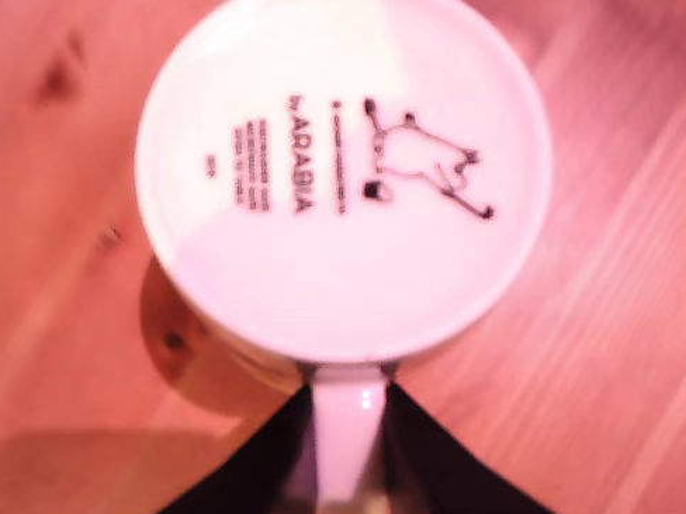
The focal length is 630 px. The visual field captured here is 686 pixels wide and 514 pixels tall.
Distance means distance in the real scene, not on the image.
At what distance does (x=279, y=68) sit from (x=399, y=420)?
6.4 cm

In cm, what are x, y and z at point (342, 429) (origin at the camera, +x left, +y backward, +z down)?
(0.0, -11.3, 3.1)

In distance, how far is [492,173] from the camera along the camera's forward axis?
0.10m

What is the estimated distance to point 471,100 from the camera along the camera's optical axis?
0.10 metres

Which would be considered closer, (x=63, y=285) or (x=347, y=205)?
(x=347, y=205)

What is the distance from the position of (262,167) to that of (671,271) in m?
0.16

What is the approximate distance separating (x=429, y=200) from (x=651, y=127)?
5.68 inches

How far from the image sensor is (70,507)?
20.0 centimetres

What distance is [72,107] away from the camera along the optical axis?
208mm

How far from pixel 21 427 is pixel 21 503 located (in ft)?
0.08

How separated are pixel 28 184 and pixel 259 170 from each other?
0.14 m

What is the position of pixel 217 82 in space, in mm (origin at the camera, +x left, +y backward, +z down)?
(21, -105, -29)

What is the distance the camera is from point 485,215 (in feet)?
0.33

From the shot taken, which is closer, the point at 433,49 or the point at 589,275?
the point at 433,49

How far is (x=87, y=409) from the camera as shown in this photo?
20.3cm

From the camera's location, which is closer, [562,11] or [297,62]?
[297,62]

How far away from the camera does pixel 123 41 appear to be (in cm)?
21.0

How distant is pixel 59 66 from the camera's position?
209 millimetres

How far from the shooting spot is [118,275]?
206 mm

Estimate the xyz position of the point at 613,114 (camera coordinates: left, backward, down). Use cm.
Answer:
(-8.8, -21.2, -4.7)

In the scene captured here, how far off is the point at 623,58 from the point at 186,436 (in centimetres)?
18.8
